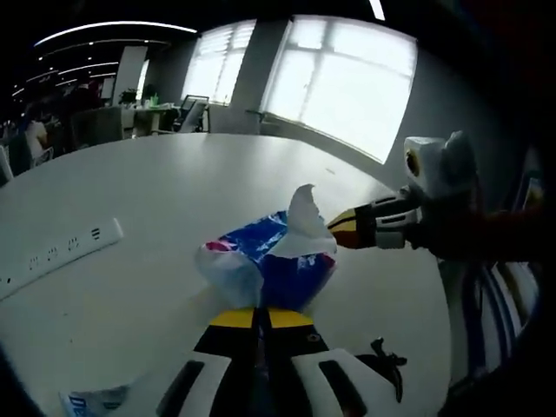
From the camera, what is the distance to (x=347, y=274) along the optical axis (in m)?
0.250

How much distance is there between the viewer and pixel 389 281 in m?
0.255

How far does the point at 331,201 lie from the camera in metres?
0.454

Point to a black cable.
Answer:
(386, 356)

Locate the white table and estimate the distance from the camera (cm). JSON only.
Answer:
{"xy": [156, 182], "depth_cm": 32.6}

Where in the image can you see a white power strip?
[61, 253]

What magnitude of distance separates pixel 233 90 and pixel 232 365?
328.3cm

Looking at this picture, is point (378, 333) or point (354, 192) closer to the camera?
point (378, 333)

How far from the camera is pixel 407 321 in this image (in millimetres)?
191

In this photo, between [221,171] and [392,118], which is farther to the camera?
[392,118]

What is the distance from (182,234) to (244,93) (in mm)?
2898

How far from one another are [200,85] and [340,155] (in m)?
3.138

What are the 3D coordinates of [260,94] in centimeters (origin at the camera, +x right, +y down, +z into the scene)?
(-15.9, -179.8, 219.8)

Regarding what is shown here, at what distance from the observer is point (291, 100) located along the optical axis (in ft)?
6.763

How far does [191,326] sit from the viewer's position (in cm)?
14.4

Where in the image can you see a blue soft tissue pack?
[274,261]

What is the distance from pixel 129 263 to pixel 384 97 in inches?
88.39

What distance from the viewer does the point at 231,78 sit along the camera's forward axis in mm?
2381

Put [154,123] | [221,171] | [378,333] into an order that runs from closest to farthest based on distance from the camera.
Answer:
[378,333]
[221,171]
[154,123]

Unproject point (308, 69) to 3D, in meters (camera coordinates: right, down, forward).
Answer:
(0.478, -1.913, 1.722)

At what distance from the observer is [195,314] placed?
6.12 inches
